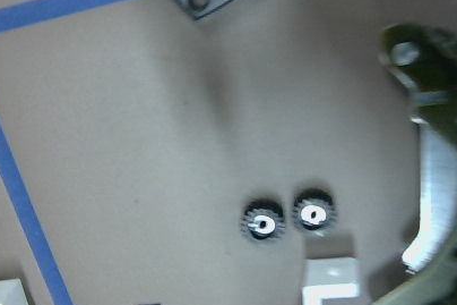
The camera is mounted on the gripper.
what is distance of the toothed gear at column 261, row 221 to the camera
0.26 m
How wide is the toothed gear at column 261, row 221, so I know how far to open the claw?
0.02 m
